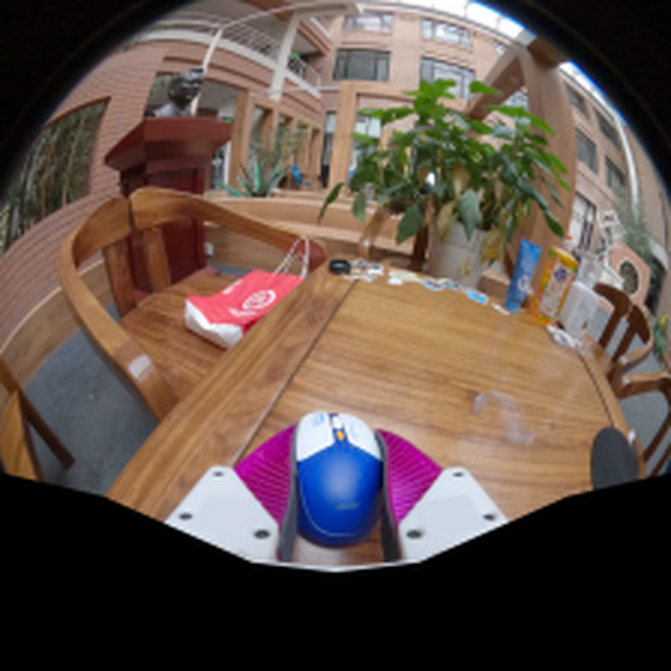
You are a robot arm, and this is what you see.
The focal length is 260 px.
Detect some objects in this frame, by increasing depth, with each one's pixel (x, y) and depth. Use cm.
- blue tube: [528, 256]; 41.2 cm
- small black object: [339, 268]; 48.3 cm
- wooden chair: [151, 348]; 49.3 cm
- red and white bag: [220, 319]; 51.3 cm
- green potted plant: [459, 178]; 69.2 cm

